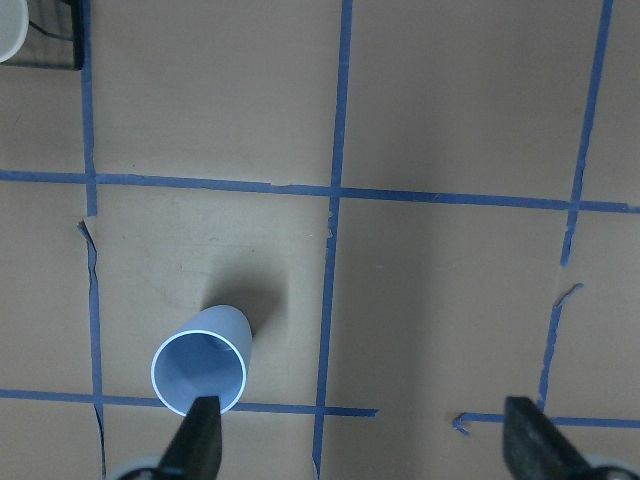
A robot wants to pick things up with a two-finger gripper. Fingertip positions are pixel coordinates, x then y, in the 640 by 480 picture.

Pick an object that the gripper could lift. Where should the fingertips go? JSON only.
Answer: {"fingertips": [[160, 336], [252, 381]]}

